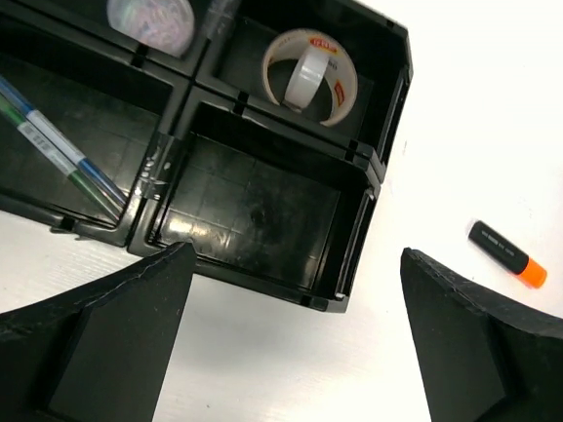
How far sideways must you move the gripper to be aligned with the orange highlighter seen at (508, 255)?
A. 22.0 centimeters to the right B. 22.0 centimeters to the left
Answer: A
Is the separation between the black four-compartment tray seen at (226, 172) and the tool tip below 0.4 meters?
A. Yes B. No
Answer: A
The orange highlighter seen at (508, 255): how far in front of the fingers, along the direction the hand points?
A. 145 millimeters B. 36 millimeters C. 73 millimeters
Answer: A
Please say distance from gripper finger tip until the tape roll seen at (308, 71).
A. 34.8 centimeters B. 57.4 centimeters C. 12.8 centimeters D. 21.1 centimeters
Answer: D
